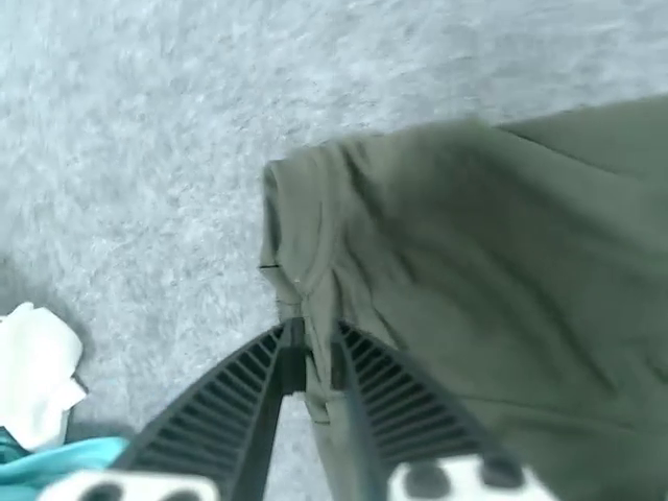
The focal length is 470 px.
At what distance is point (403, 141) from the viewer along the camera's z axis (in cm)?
22.9

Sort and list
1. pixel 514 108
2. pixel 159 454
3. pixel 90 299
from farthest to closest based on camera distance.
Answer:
pixel 90 299 > pixel 514 108 > pixel 159 454

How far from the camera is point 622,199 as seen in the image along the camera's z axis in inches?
8.17

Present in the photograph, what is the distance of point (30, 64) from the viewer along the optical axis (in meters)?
0.28

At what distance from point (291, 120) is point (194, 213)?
0.07 metres

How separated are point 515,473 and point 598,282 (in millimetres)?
157

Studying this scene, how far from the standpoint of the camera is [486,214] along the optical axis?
21.5cm

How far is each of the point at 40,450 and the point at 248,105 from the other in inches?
7.83

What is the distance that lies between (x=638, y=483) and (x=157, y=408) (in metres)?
0.22

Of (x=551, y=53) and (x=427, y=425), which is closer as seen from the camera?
(x=427, y=425)

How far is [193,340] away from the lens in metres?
0.23

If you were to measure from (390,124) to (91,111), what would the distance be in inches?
6.64

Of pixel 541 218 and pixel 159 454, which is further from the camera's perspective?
pixel 541 218

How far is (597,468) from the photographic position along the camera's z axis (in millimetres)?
195

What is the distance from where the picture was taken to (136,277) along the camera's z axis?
0.801 feet

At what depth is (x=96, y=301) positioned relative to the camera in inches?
9.72

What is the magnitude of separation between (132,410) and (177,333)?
0.04 meters

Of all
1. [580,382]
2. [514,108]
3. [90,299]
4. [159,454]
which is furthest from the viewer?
[90,299]

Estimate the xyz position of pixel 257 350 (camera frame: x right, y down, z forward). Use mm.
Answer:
(-19, 24, 116)

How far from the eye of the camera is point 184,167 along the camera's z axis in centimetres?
25.0

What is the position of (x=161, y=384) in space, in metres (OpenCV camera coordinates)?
(-0.085, 0.066, 0.234)

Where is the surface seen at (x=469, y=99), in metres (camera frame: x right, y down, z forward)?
(0.066, -0.073, 0.228)

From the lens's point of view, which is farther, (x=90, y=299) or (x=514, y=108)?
(x=90, y=299)
